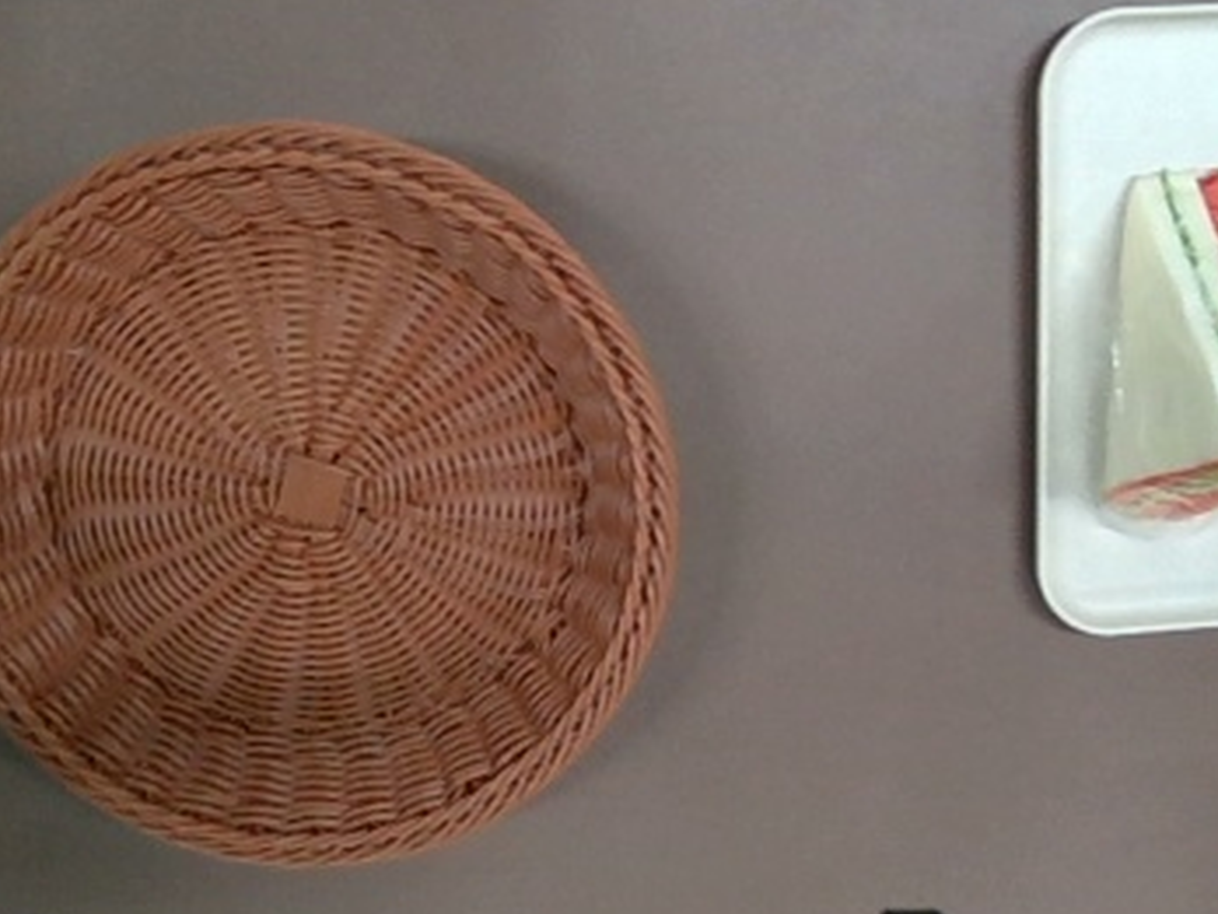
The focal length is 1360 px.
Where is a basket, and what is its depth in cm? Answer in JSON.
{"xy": [295, 449], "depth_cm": 55.5}
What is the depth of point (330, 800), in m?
0.569
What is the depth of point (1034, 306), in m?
0.580
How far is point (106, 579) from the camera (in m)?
0.565
